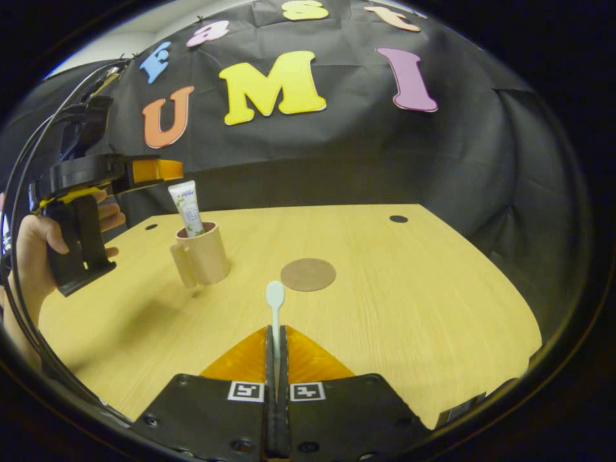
Q: What's the camera's distance to the tube near (187, 207)?
A) 154 millimeters
B) 258 millimeters
A: B) 258 millimeters
Q: how far away is the desktop near (414, 301) from the camera in this shot
A) 139 millimeters
B) 493 millimeters
C) 262 millimeters
A: C) 262 millimeters
Q: From where this photo was taken, how far away is point (304, 385)?
A) 168 millimeters
B) 102 millimeters
C) 38 millimeters
D) 63 millimeters
A: D) 63 millimeters
Q: If I drew a straight line from the tube near (187, 207) to the round brown coaster near (308, 274), how long would it be?
A) 473 millimeters
B) 232 millimeters
A: B) 232 millimeters
Q: Farther one, the cup near (202, 257) or the round brown coaster near (308, 274)?
A) the cup
B) the round brown coaster
A: B) the round brown coaster
Q: From this vantage point, how far off is point (304, 255)?
A) 722 millimeters
B) 233 millimeters
C) 1272 millimeters
D) 410 millimeters
A: D) 410 millimeters
